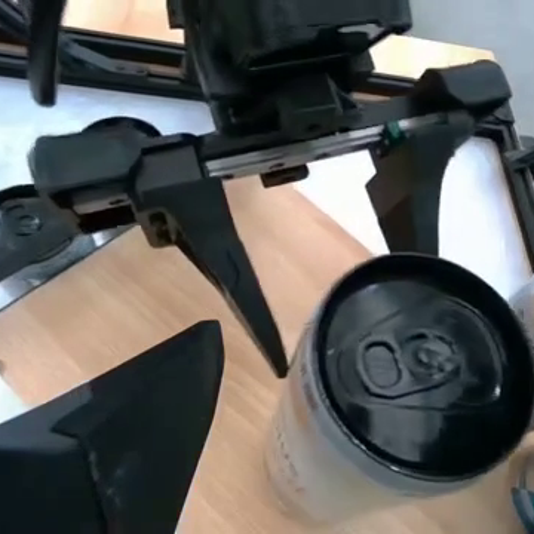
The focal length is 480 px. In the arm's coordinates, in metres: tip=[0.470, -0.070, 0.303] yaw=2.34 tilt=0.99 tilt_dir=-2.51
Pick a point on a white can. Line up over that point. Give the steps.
White can: pixel (405, 389)
Going straight down, the gripper lands at: (386, 348)
Gap right in the picture ≈ 0.004 m
Gap up in the picture ≈ -0.008 m
Picture right, in the arm's axes = (cos(yaw), sin(yaw)) = (cos(2.34), sin(2.34)) = (-0.696, 0.718)
Picture up, in the arm's axes = (-sin(yaw), cos(yaw)) = (-0.718, -0.696)
Move = gap right * picture right + gap up * picture up = 0.004 * (-0.696, 0.718) + (-0.008) * (-0.718, -0.696) = (0.003, 0.008) m
Goal = tip + move = (0.470, -0.070) + (0.003, 0.008) = (0.473, -0.062) m
Length of the move = sqrt(0.003^2 + 0.008^2) = 0.009 m
Lined up to begin with (within 0.02 m)? 0.009 < 0.02, so yes
